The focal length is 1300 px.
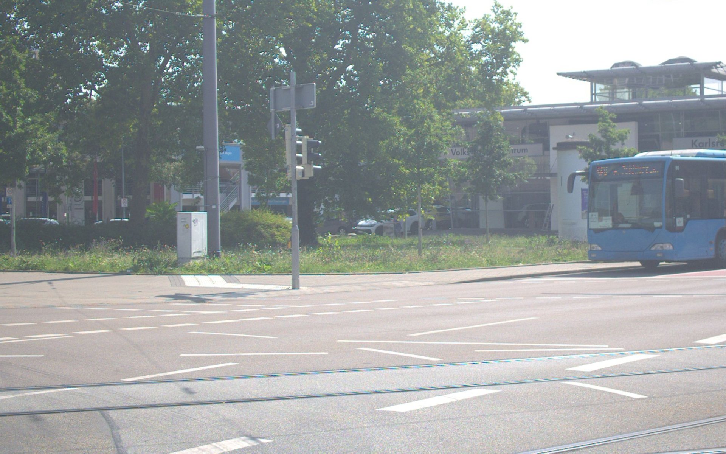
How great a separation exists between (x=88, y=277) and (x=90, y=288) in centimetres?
252

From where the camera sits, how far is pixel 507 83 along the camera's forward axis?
5266 cm

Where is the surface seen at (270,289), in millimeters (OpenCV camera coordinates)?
(-1809, 1341, 25935)

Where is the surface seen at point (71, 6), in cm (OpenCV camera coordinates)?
(-1013, -750, 4546)

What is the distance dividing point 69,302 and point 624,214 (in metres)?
15.5

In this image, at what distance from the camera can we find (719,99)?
70575mm

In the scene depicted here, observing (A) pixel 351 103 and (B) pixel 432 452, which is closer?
(B) pixel 432 452

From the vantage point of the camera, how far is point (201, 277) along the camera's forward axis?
93.1ft

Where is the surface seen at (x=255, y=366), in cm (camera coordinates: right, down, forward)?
(-102, 138, 1252)

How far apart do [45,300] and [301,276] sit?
24.2 ft

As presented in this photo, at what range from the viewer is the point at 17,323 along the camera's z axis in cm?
1756

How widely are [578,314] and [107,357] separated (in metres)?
7.49

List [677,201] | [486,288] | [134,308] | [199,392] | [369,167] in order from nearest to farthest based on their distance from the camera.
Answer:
1. [199,392]
2. [134,308]
3. [486,288]
4. [677,201]
5. [369,167]

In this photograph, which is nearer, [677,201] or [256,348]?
[256,348]

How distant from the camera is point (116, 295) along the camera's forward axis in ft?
79.7

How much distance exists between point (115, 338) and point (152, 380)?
12.1 ft

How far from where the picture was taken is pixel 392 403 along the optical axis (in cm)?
1003

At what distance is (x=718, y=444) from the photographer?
8.37 m

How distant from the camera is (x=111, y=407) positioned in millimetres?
10089

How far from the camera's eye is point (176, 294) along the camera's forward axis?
24.6 m

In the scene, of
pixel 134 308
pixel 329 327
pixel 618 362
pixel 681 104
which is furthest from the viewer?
pixel 681 104

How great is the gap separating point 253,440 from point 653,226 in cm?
2484
